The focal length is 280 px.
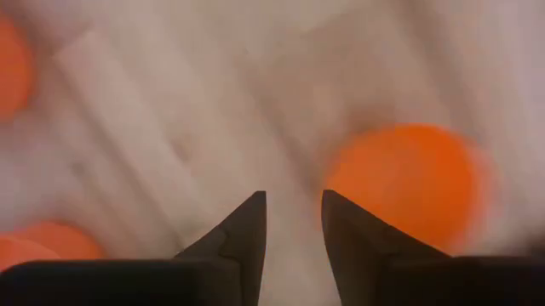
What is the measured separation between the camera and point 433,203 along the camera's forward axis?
8.93 inches

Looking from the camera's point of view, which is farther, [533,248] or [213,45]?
[533,248]

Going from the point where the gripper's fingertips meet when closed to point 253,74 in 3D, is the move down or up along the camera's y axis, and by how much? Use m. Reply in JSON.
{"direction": "up", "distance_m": 0.082}

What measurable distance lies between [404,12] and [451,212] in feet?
0.525

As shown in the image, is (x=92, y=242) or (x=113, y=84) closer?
(x=113, y=84)

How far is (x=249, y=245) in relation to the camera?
6.4 cm

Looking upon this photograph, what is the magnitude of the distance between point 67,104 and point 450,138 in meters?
0.319

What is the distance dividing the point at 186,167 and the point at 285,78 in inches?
4.46

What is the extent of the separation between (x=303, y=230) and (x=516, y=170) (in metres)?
0.189

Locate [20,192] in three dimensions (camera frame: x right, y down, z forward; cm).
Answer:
(-23.1, 3.4, 25.3)

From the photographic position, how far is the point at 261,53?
21.4cm

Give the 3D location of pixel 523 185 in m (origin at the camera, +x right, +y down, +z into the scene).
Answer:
(0.218, 0.026, 0.237)

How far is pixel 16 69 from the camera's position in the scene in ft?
0.697

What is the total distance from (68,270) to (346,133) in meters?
0.216

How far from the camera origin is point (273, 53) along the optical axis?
8.41 inches

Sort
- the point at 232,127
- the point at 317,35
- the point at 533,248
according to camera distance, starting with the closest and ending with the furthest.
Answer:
the point at 317,35 < the point at 232,127 < the point at 533,248

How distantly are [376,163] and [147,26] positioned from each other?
8.36 inches

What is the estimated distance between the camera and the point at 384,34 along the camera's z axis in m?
0.208

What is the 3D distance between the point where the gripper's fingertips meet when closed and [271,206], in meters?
0.144

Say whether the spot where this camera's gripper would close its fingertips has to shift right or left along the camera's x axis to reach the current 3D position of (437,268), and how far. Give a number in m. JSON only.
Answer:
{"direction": "right", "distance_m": 0.018}

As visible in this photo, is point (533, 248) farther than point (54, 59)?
Yes

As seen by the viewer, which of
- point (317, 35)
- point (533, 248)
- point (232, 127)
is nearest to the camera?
point (317, 35)

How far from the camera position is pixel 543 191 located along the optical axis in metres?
0.238

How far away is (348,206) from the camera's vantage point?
0.295ft

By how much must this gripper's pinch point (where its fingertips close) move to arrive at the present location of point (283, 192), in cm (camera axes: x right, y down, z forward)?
(0.1, 1.4, 13.6)

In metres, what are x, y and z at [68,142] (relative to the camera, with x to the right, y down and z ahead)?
(-0.175, -0.011, 0.238)

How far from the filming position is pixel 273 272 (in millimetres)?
269
